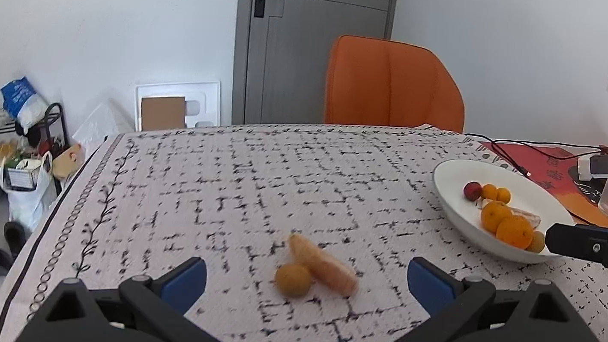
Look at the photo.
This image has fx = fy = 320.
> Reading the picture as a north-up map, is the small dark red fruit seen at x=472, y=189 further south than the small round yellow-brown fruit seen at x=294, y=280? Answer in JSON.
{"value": "no"}
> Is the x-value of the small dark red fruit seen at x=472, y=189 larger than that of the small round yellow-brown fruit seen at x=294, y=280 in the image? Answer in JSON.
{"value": "yes"}
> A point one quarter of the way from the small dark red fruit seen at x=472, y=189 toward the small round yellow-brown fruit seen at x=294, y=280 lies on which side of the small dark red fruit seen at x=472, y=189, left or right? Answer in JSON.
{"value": "left"}
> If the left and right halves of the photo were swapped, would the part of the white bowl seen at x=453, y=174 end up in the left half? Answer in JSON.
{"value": "yes"}
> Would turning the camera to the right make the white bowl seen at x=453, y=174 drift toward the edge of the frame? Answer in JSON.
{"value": "no"}
